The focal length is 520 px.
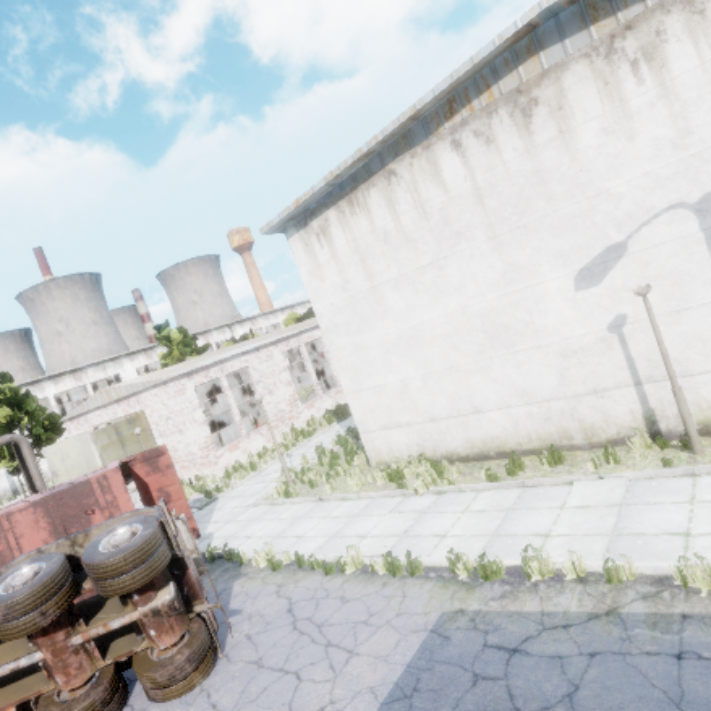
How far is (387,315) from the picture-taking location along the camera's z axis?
1435cm

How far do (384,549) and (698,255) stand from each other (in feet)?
27.0

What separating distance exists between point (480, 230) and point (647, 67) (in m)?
4.10

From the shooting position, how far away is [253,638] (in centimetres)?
897

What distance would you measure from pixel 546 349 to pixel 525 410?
1624 mm

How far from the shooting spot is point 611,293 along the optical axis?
11.4 meters

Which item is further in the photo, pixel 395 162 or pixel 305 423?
pixel 305 423

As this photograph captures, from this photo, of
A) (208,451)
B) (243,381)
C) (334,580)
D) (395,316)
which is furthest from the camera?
(243,381)

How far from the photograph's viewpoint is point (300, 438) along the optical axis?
2456 centimetres

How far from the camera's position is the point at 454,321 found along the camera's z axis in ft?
43.9

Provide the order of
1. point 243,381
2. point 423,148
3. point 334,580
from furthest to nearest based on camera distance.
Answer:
point 243,381, point 423,148, point 334,580

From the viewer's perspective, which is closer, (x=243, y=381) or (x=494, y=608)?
(x=494, y=608)

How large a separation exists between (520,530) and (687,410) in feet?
12.8

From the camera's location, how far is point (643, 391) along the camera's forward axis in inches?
456

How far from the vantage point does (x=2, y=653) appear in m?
7.97

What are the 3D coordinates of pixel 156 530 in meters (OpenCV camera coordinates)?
(-3.17, 2.76, 7.86)

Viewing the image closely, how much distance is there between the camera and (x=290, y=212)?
1456 centimetres

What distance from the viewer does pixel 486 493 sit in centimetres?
1192

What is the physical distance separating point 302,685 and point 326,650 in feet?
2.42

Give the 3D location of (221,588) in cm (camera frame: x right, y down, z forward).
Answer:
(-308, 527, 1141)

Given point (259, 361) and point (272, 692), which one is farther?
point (259, 361)

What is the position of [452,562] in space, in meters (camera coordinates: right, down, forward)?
(1.59, 3.52, 9.02)

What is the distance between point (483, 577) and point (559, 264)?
6.80 m
